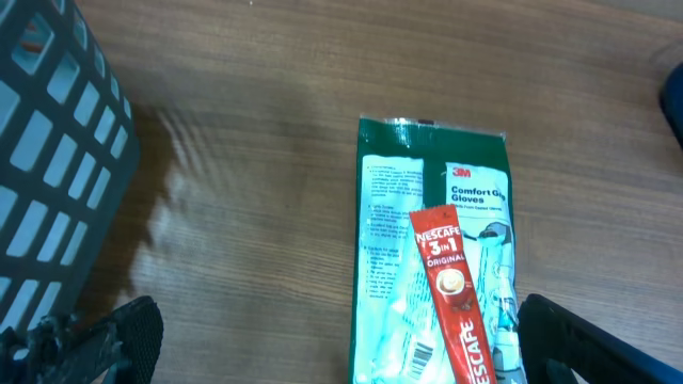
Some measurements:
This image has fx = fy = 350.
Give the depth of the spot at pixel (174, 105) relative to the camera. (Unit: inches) Approx. 11.8 inches.
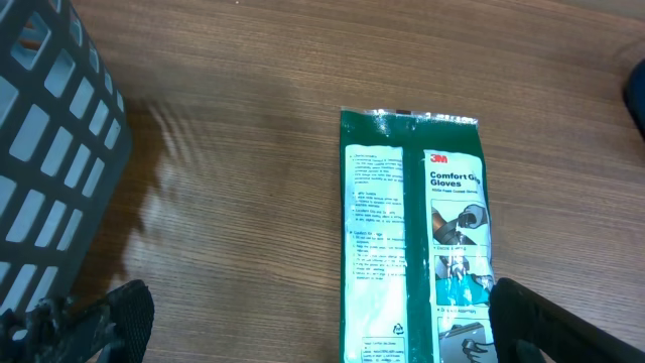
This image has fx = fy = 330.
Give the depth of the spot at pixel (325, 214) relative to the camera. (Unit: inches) Approx. 11.1 inches.
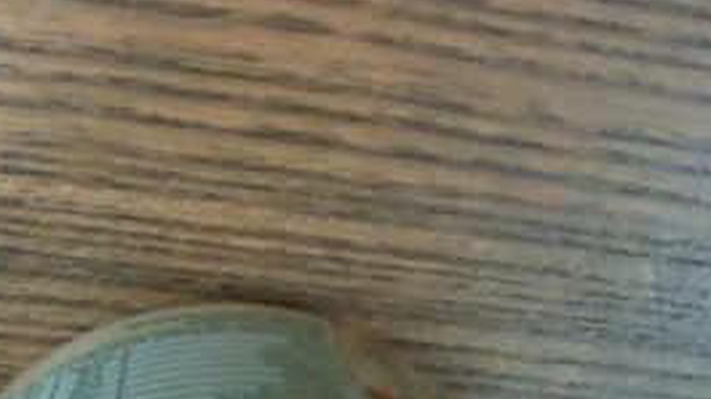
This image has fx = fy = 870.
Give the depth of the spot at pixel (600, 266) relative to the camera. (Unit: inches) Approx. 4.2 inches.
